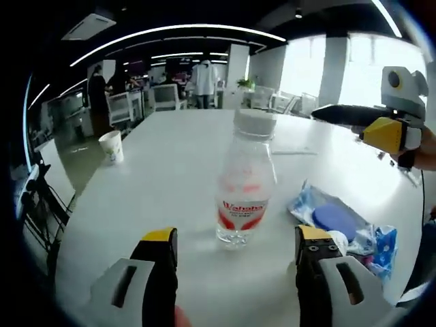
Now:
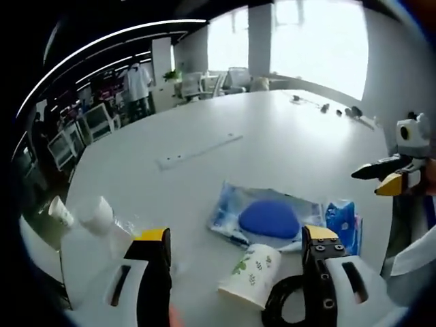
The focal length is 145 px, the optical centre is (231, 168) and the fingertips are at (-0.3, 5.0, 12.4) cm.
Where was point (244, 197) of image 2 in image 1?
[318, 197]
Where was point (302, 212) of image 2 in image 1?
[358, 225]
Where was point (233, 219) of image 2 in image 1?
[308, 211]
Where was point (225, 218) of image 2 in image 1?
[303, 208]
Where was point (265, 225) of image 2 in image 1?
[332, 224]
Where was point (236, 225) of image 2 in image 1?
[310, 216]
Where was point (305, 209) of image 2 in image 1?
[360, 224]
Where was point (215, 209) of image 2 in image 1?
[296, 197]
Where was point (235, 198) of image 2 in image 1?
[312, 195]
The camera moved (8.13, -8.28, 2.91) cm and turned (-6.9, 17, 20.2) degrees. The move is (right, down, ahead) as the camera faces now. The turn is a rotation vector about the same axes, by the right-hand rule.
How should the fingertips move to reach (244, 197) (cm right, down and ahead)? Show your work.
Same point in image 1: (318, 197)
Lens distortion: large, but it mostly cancels out here
Corrected for the turn = (318, 197) rotated by (6.9, -17, -20.2) degrees = (269, 156)
Shift in y = 156 - 197 = -41 px
Pixels from centre = 156 - 168 = -12 px
Depth = (focal length × move down - pixels from centre × move ahead) / shift = (145 × (-8.28) - (-12) × 2.91) / (-41) = (-1200.6 - (-34.92)) / (-41) = -1165.68 / (-41) = 28.4 cm
Right of the camera = (x - centre x) × depth / focal length = (244 - 231) × 28.4 / 145 = 2.5 cm
Down from the camera = (y - centre y) × depth / focal length = (197 - 168) × 28.4 / 145 = 5.7 cm
Offset = (right, down, depth) - fingertips = (2.5, 5.7, 28.4) - (-0.3, 5.0, 12.4) = (2.8, 0.7, 16.0) cm
Would closing now pinch that exact spot? no
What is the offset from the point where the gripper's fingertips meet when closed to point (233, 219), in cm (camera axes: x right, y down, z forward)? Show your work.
Same point in image 1: (308, 211)
Lens distortion: large, but it mostly cancels out here
Corrected for the turn = (308, 211) rotated by (6.9, -17, -20.2) degrees = (265, 171)
Shift in y = 171 - 219 = -48 px
Pixels from centre = 171 - 168 = 3 px
Depth = (focal length × move down - pixels from centre × move ahead) / shift = (145 × (-8.28) - 3 × 2.91) / (-48) = (-1200.6 - 8.73) / (-48) = -1209.33 / (-48) = 25.2 cm
Right of the camera ≈ 0.2 cm
Down from the camera ≈ 9.3 cm
Offset = (right, down, depth) - fingertips = (0.2, 9.3, 25.2) - (-0.3, 5.0, 12.4) = (0.5, 4.3, 12.8) cm
Would closing now pinch that exact spot? no
